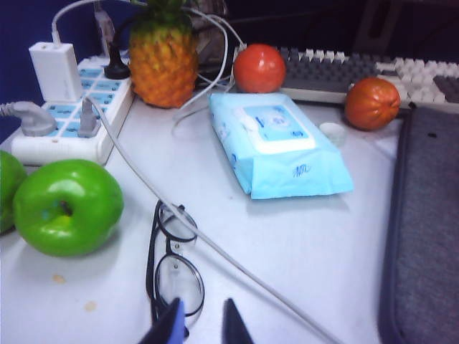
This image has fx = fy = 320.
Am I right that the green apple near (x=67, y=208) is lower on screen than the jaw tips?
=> no
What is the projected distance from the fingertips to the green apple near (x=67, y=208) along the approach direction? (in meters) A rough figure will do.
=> 0.15 m
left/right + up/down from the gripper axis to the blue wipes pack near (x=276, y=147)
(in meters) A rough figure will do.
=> right by 0.05 m and down by 0.07 m
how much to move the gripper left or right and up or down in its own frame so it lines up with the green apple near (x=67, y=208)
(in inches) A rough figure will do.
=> left by 5 in and down by 3 in
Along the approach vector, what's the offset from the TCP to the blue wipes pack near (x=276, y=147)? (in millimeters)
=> 273 mm
